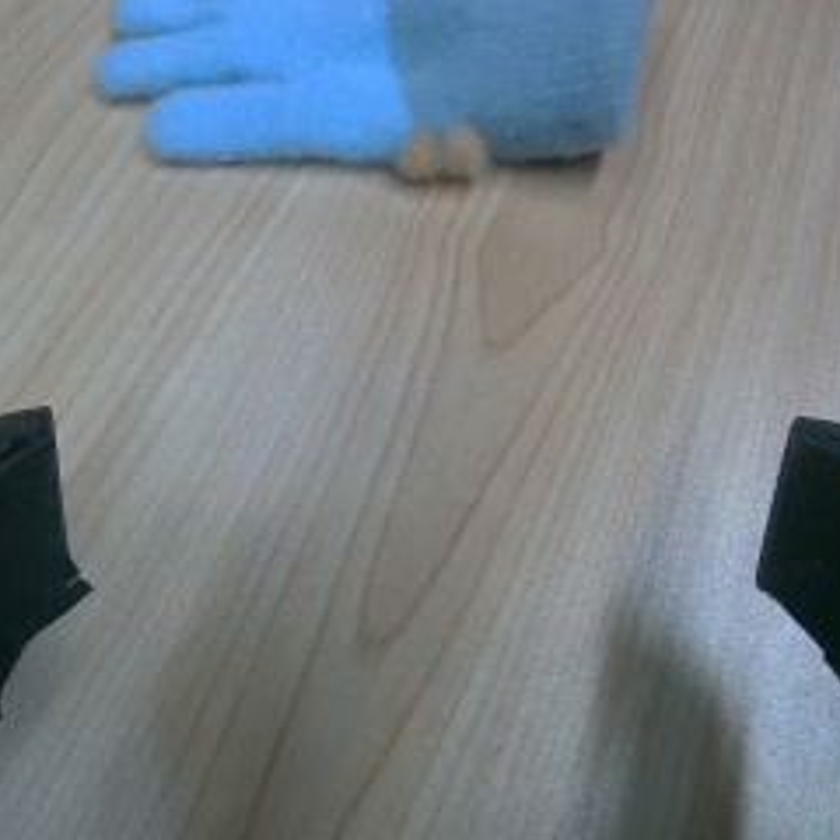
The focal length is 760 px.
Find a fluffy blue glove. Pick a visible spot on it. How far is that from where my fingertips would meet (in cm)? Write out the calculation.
Where the fingertips would meet: pixel (407, 471), depth ~ 11.4 cm
Fluffy blue glove: pixel (432, 85), depth ~ 16.1 cm
Ahead = object depth - fingertip depth = 16.1 - 11.4 = 4.7 cm
Right of the fingertips ~ 0.9 cm
Down from the fingertips ~ -7.9 cm
Distance = sqrt(ahead**2 + right**2 + down**2) = sqrt(4.7**2 + 0.9**2 + (-7.9)**2) = 9.2 cm
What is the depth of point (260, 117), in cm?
16.6
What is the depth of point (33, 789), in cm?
10.6
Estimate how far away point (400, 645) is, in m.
0.112
